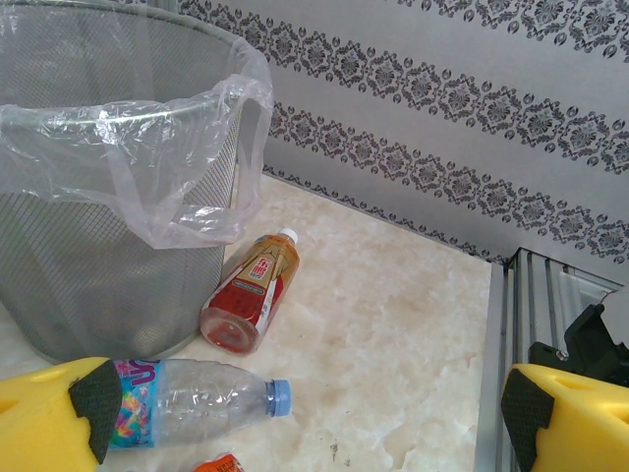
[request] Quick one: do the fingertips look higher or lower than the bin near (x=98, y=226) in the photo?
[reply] lower
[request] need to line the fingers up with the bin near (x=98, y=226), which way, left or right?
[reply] left
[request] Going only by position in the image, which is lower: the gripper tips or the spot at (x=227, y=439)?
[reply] the spot at (x=227, y=439)
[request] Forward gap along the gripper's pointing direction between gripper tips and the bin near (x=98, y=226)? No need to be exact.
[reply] 17 centimeters
